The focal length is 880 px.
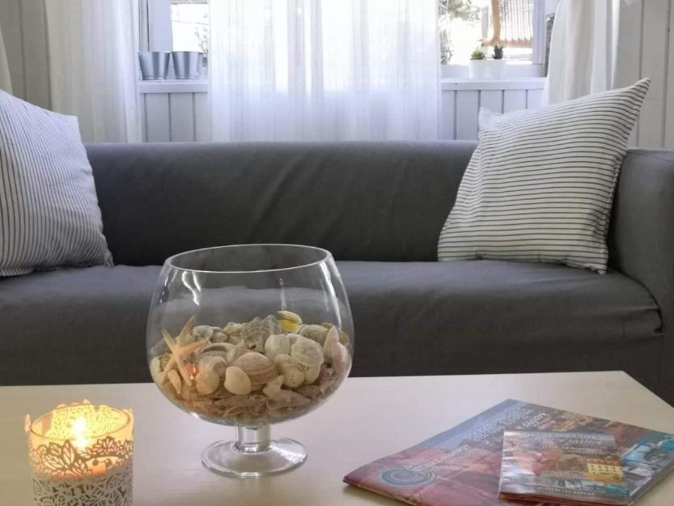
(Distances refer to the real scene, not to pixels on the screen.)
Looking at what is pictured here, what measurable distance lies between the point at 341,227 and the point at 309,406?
149 centimetres

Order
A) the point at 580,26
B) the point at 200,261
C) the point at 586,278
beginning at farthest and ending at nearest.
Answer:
the point at 580,26 > the point at 586,278 > the point at 200,261

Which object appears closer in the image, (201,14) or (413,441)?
(413,441)

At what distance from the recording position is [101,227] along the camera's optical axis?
7.09ft

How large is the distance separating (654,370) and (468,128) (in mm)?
1379

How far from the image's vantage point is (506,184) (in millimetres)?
2121

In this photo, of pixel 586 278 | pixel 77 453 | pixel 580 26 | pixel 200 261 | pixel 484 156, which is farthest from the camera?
pixel 580 26

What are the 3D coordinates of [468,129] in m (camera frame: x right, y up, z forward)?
(0.44, 0.41, 2.95)

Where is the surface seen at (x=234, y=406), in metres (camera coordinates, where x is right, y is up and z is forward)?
(-0.09, -0.14, 0.80)

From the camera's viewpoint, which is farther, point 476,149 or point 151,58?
point 151,58

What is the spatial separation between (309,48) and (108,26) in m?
0.61

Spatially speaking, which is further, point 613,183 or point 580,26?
point 580,26

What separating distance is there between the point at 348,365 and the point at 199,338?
15 centimetres

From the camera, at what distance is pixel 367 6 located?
8.76 feet

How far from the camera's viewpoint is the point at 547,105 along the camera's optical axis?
2.46m

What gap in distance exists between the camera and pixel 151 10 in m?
3.03

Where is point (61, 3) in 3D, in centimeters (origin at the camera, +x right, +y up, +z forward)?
(-83, 75, 265)

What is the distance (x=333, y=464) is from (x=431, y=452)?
10cm

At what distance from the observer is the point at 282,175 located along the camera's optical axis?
233 cm

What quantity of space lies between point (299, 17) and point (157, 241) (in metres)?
0.85

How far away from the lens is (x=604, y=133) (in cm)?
204

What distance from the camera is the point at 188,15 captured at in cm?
304

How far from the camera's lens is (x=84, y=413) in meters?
0.81
